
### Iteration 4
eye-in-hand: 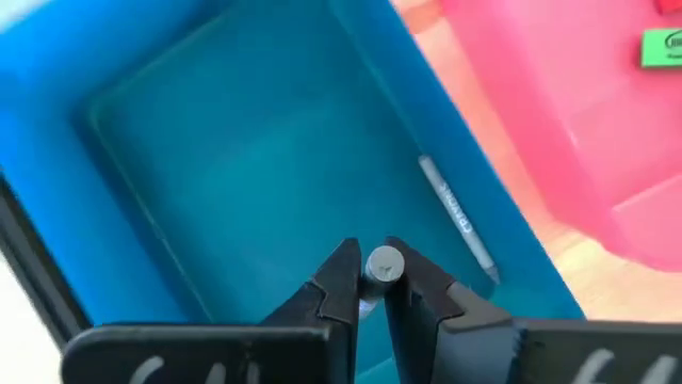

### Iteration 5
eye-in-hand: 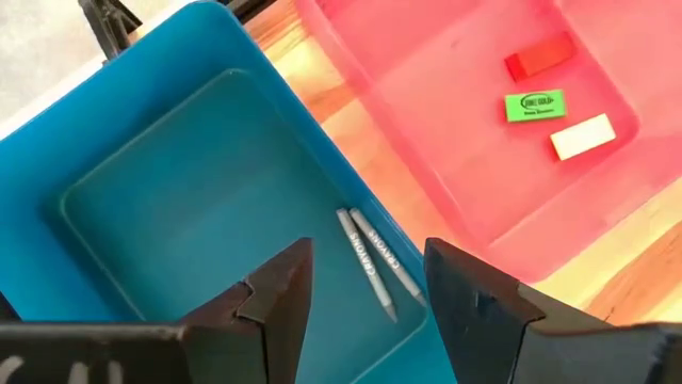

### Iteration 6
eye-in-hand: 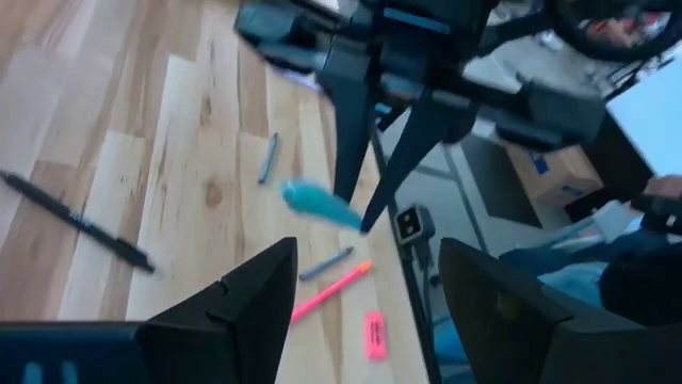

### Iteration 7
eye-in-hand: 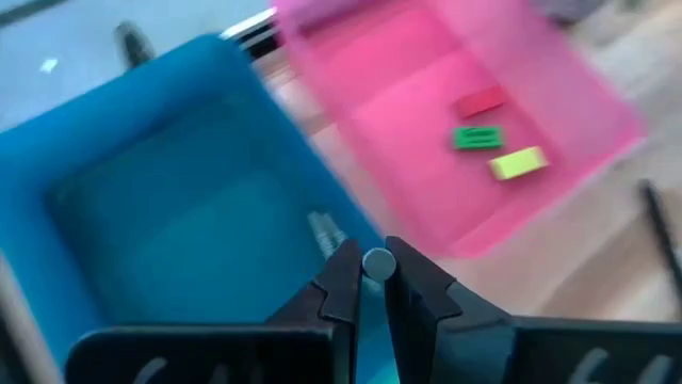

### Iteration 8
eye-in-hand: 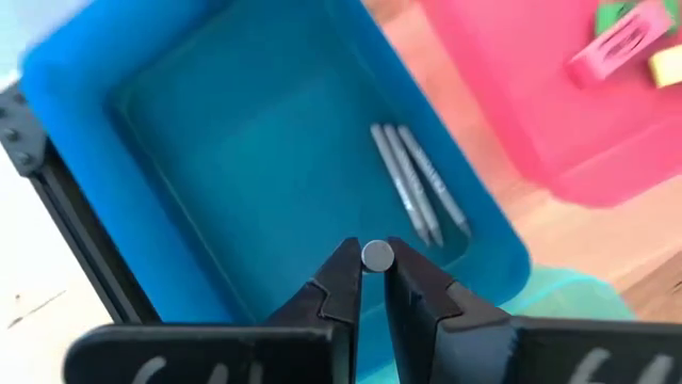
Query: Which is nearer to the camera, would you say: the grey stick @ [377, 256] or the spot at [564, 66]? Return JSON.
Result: {"value": "grey stick @ [377, 256]"}
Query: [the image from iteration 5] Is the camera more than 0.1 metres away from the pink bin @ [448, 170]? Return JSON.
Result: {"value": true}
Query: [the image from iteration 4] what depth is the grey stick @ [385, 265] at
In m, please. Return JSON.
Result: {"value_m": 0.08}
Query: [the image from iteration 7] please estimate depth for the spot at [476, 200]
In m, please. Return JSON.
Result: {"value_m": 0.30}
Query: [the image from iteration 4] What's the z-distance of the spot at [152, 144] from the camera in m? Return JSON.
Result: {"value_m": 0.22}
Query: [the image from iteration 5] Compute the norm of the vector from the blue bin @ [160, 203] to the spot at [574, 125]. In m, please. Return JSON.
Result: {"value_m": 0.31}
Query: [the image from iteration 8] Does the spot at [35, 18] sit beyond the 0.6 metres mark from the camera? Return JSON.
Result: {"value": false}
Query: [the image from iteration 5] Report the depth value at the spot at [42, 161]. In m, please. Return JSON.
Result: {"value_m": 0.21}
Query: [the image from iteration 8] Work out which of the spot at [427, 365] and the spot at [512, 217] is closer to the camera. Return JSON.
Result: {"value": "spot at [427, 365]"}
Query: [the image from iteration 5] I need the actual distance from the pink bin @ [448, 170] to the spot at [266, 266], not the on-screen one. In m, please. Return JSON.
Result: {"value_m": 0.20}
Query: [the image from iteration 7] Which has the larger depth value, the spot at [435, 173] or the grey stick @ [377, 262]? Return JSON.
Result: {"value": "spot at [435, 173]"}
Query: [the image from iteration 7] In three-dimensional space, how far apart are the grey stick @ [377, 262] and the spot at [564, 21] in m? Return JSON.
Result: {"value_m": 0.41}
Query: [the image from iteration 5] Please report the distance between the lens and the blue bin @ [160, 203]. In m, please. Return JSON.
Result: {"value_m": 0.25}
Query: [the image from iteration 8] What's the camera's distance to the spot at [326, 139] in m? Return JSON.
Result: {"value_m": 0.24}
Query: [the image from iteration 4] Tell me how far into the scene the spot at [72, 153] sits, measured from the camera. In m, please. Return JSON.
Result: {"value_m": 0.19}
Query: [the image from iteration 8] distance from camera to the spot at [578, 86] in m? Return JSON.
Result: {"value_m": 0.22}
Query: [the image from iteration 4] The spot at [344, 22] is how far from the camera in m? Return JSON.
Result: {"value_m": 0.21}
